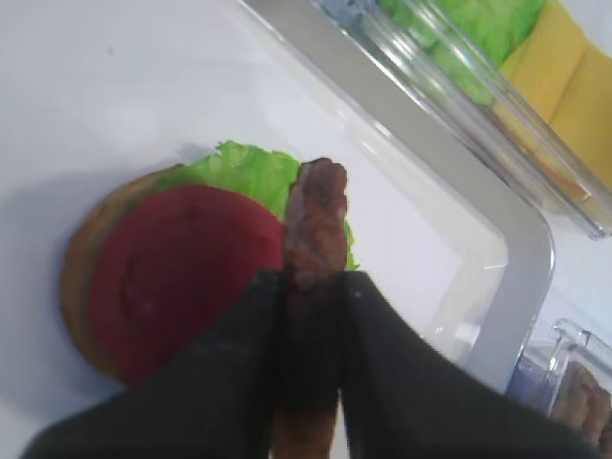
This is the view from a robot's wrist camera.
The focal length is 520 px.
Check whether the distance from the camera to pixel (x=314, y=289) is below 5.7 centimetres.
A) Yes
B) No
B
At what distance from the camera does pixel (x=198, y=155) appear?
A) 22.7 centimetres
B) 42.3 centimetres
A
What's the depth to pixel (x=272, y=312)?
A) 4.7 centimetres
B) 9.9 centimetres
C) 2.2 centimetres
B
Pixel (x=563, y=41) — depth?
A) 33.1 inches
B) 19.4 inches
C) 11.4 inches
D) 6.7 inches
C
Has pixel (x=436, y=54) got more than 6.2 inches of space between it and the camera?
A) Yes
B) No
A
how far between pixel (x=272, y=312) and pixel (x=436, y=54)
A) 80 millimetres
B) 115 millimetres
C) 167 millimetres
C
